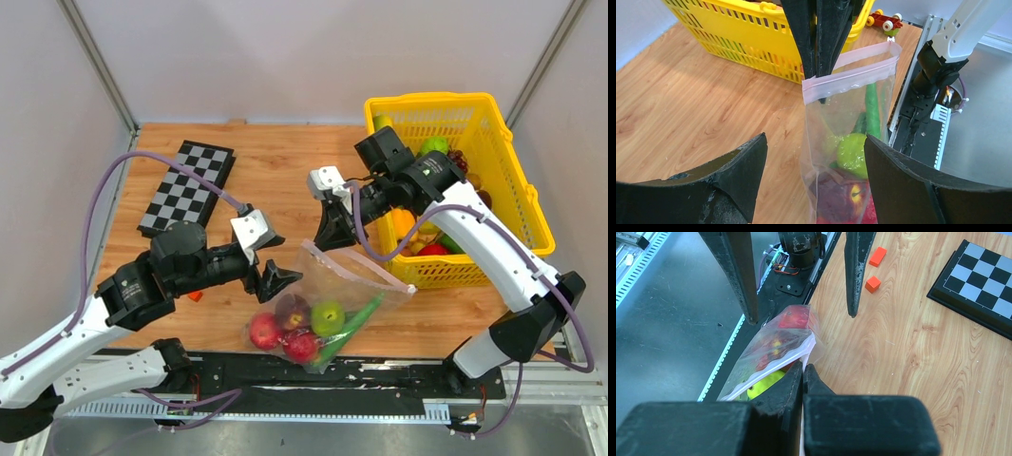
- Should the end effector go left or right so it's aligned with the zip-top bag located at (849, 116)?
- right
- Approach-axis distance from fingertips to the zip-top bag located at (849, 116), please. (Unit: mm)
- about 32mm
